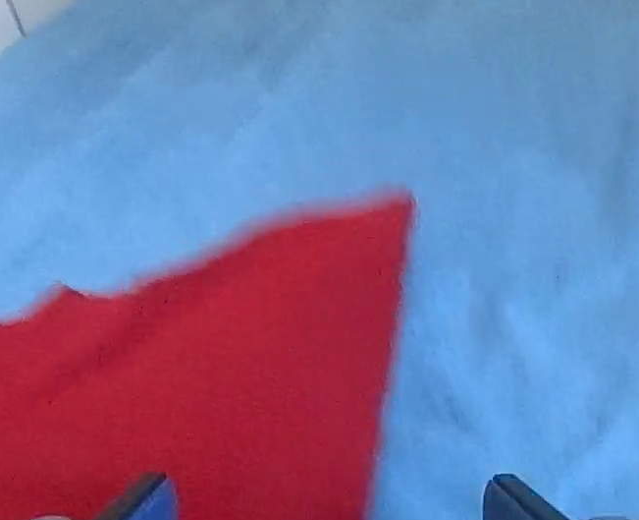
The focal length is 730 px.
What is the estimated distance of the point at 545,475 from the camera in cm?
23.8

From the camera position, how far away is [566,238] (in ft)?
1.23

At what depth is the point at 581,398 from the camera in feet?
0.88

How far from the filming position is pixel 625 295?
1.046 feet

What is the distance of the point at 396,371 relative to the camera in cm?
30.4

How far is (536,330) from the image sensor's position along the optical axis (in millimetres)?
311

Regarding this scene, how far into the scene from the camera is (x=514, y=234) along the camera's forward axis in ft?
1.26

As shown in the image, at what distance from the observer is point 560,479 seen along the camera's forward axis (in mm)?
235

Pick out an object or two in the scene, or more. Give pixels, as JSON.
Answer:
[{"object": "garment", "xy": [215, 398]}]
